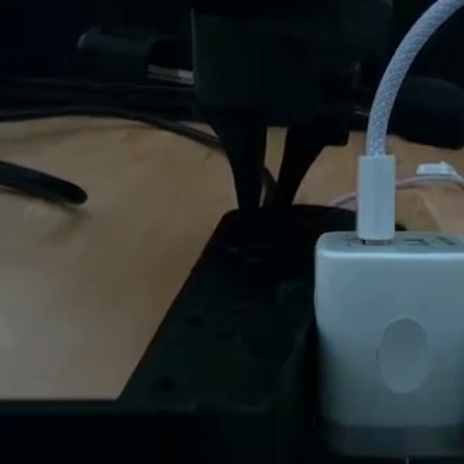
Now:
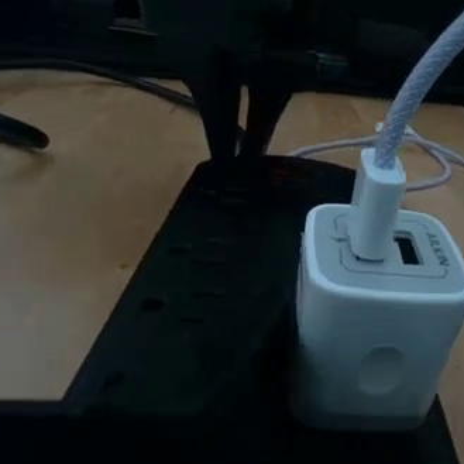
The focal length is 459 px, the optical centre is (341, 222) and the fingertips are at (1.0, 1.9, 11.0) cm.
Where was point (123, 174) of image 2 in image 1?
[161, 232]
